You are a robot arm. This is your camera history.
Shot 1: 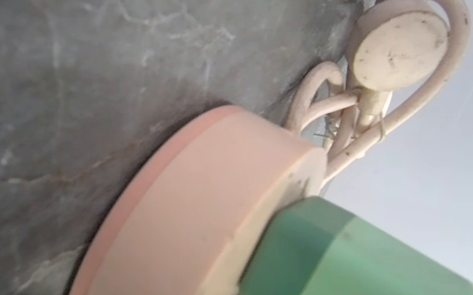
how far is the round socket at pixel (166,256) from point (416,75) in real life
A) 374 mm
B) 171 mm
B
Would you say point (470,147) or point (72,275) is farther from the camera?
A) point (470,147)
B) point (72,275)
A
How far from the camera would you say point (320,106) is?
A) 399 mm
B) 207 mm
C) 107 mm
B
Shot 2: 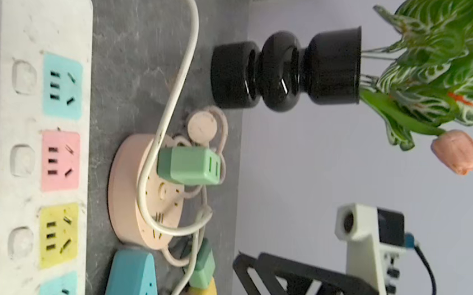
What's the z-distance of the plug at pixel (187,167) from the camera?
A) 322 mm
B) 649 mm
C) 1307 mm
A
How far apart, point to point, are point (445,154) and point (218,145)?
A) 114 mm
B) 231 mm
B
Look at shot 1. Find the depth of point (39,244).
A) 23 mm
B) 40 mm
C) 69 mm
C
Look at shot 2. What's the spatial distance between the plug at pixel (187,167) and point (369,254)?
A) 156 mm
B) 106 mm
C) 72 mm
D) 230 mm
A
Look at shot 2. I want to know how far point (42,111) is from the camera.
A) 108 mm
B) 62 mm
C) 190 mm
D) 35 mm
C
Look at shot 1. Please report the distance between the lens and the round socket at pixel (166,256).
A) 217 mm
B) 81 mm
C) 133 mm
B
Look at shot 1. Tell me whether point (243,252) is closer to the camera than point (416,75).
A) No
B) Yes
B
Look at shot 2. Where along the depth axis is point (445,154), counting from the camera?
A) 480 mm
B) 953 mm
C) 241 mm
A
